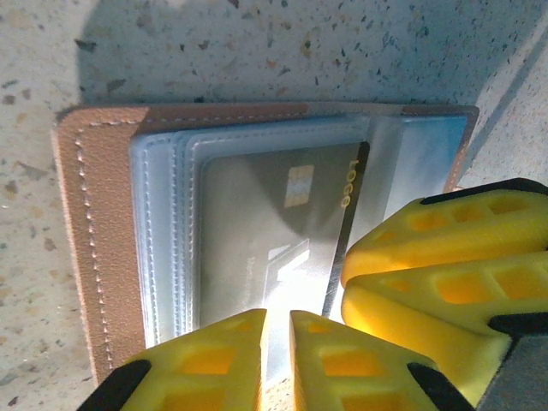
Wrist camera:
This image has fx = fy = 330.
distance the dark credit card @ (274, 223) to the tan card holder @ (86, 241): 43 mm
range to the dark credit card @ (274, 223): 86 mm
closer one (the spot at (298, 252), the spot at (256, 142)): The spot at (256, 142)
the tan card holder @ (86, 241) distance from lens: 65 mm
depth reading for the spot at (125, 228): 68 mm
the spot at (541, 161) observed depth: 279 mm
